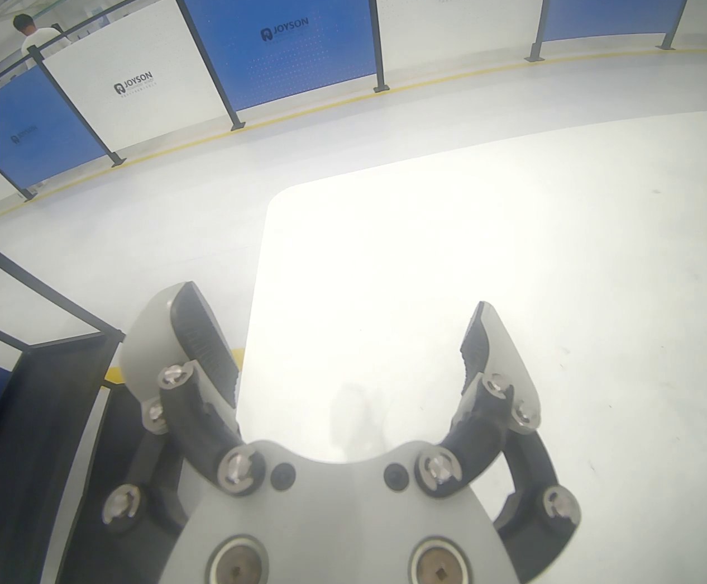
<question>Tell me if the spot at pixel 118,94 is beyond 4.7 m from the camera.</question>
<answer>no</answer>
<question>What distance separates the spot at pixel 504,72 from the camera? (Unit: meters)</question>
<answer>Estimated at 2.03 m.</answer>
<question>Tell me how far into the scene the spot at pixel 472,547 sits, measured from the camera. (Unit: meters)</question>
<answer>0.05 m, roughly.</answer>
